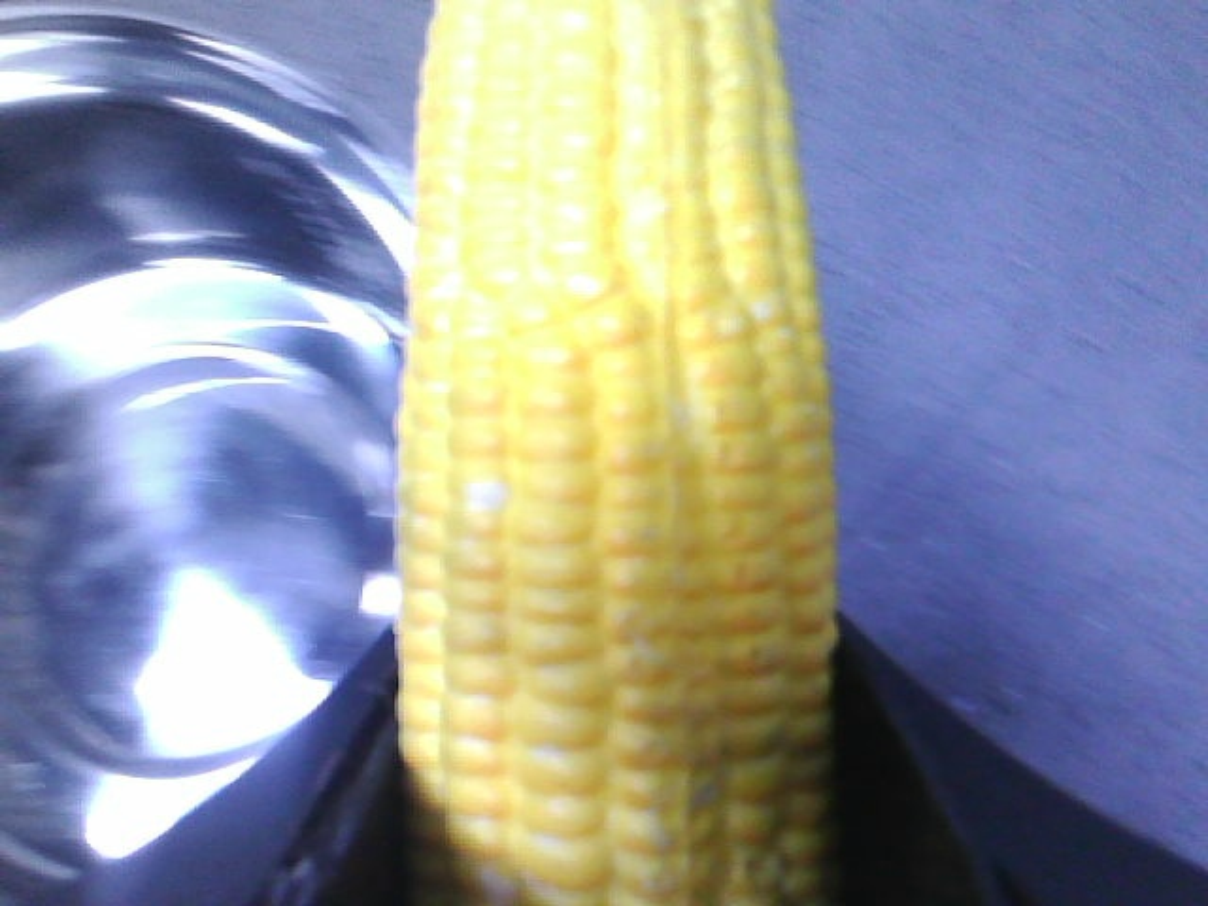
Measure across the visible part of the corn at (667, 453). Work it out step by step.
Physical size ≈ 4.1 cm
Opposite edges: (402, 453), (829, 453)
Size in pixels = 829 - 402 = 427 px
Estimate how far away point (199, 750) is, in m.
0.277
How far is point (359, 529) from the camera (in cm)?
30.1
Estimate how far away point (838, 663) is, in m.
0.091
